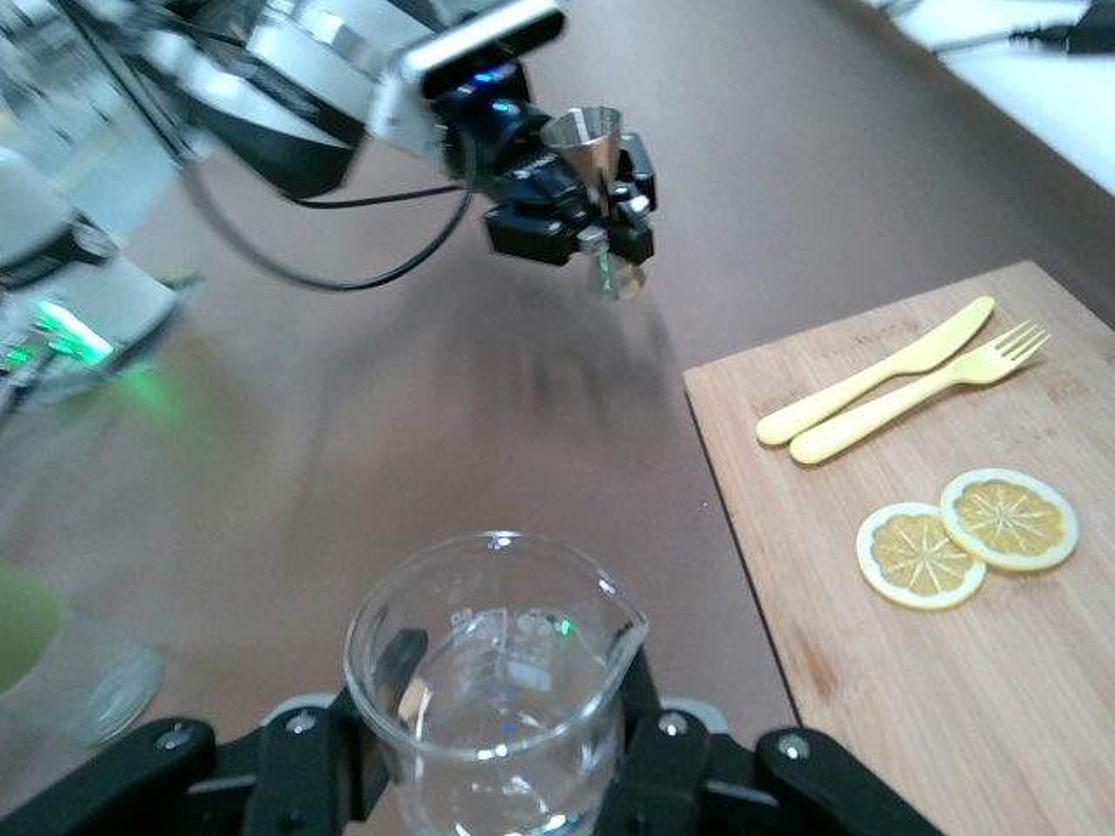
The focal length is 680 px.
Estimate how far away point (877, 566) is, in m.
0.34
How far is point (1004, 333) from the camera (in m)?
0.40
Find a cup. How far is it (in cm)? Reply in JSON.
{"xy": [490, 652], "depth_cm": 15.4}
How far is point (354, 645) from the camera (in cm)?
13.2
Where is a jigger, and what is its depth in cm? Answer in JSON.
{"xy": [582, 134], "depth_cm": 39.8}
